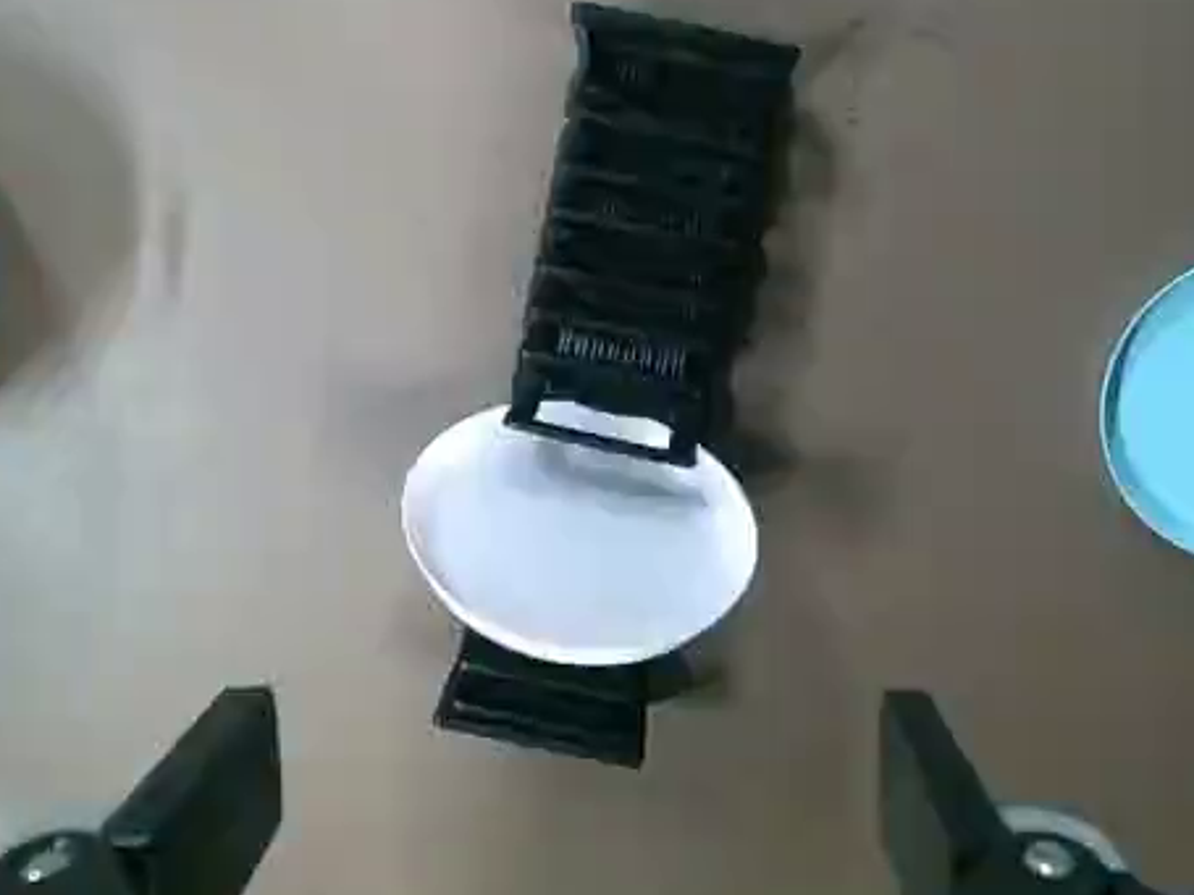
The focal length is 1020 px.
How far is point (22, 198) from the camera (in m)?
0.611
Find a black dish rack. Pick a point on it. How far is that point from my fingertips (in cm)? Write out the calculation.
Where the fingertips would meet: pixel (585, 699), depth ≈ 15.6 cm
Black dish rack: pixel (665, 192), depth ≈ 56.8 cm
Ahead = object depth − fingertip depth = 56.8 − 15.6 = 41.2 cm
Right of the fingertips ≈ 2.2 cm
Down from the fingertips ≈ -13.8 cm
Total distance = √(ahead² + right² + down²) = √(41.2² + 2.2² + (-13.8)²) = 43.5 cm
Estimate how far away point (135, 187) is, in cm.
60.8
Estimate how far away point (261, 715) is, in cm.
13.5
